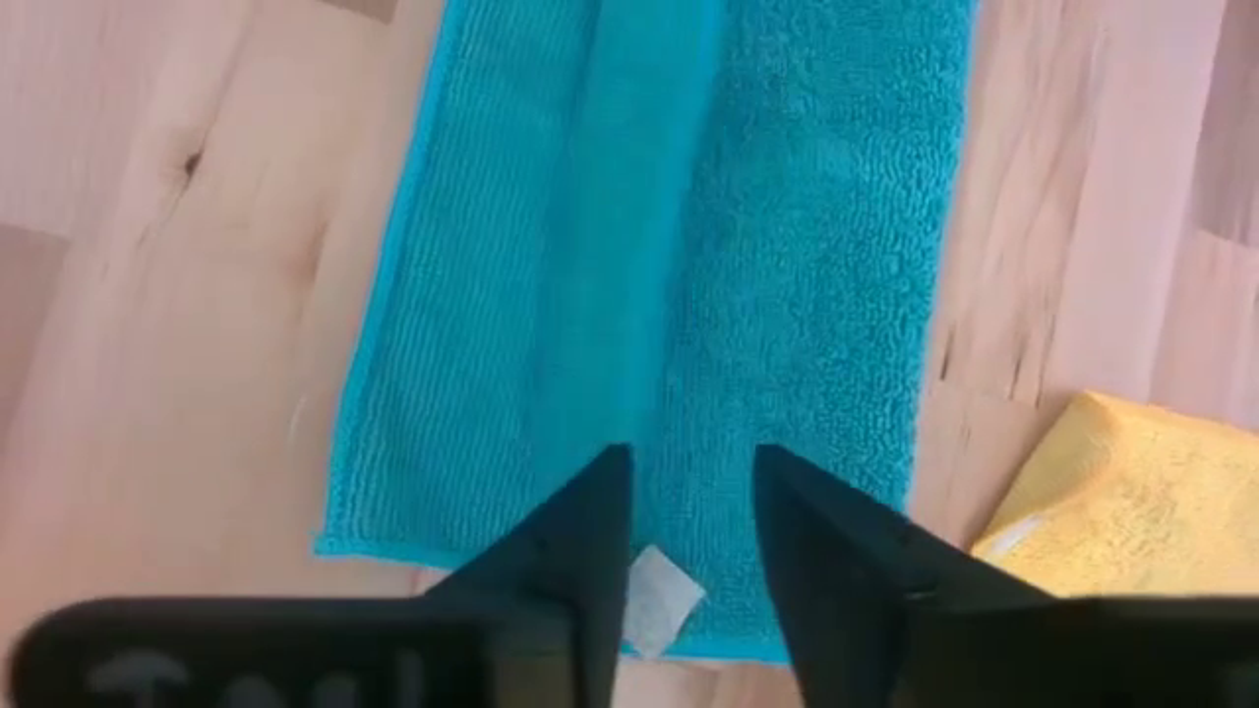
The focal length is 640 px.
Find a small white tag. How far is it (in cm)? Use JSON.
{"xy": [661, 590], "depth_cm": 17.3}
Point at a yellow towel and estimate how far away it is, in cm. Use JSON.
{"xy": [1126, 518], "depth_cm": 21.1}
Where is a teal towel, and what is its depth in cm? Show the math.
Location: (658, 272)
Edges: (380, 261), (923, 342)
Size in the image = sqrt((923 - 380)^2 + (342 - 261)^2) = 549 px
Physical size: about 15.4 cm
Distance from the camera = focal length * physical size / size in the image = 640 * 15.4 / 549 = 18.0 cm
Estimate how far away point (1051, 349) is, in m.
0.208
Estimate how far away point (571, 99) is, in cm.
17.1
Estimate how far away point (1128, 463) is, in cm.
21.1
